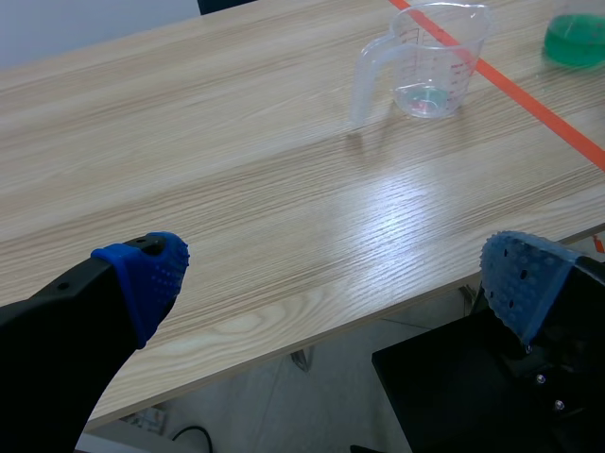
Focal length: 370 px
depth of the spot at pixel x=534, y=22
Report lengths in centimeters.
49
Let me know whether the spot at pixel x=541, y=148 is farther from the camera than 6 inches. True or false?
True
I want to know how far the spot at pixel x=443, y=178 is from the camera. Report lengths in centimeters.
35
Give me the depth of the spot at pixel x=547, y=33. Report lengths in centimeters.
43
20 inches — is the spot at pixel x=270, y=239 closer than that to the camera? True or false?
True
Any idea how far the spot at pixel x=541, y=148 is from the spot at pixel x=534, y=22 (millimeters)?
253
